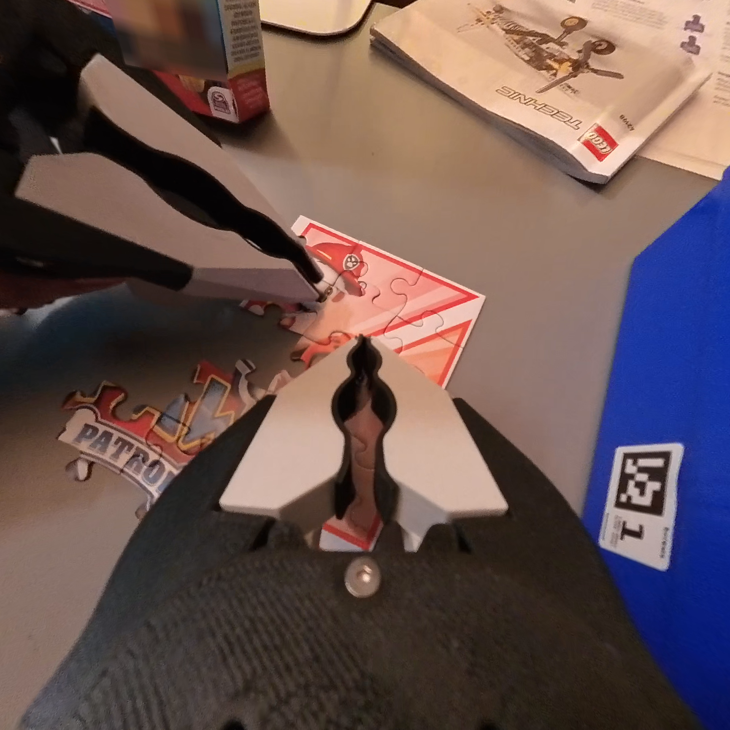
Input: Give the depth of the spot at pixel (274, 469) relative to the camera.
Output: Somewhere near 2.8 inches.
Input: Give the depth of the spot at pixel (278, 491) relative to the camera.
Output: Somewhere near 2.6 inches.
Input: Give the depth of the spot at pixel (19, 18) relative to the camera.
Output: Somewhere near 3.2 inches.
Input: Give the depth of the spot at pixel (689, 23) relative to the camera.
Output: Somewhere near 9.1 inches.
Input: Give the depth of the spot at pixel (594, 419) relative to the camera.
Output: Somewhere near 5.9 inches.
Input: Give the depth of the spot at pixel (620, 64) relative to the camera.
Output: Somewhere near 8.0 inches.
